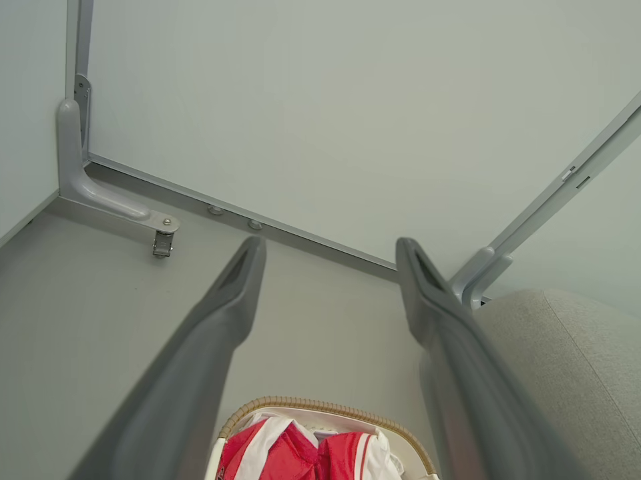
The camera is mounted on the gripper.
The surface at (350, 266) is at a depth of 34.4 inches.
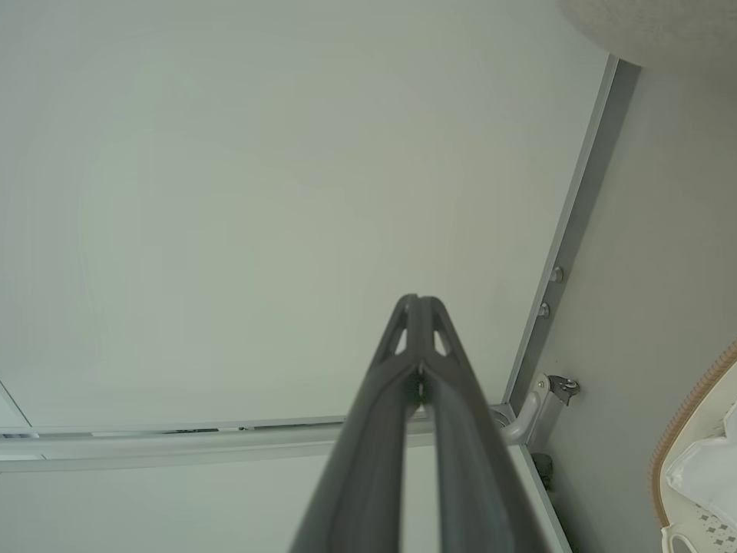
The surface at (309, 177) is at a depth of 25.2 inches.
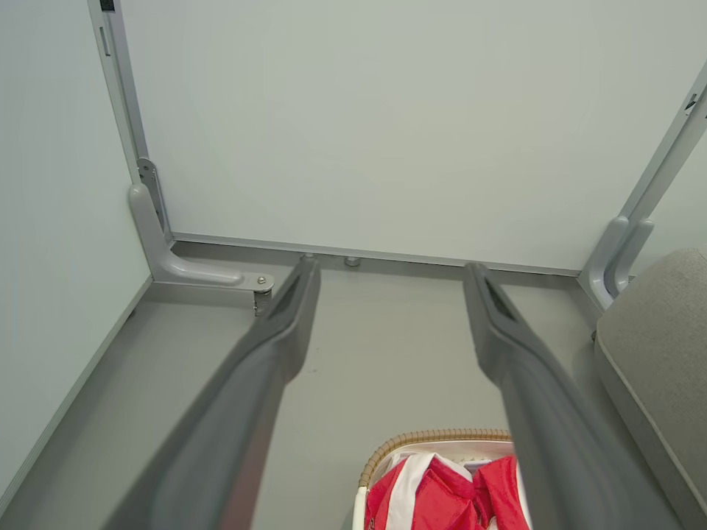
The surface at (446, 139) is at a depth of 24.1 inches.
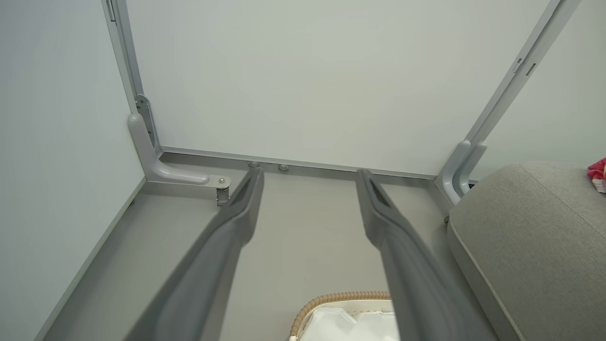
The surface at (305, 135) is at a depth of 26.2 inches.
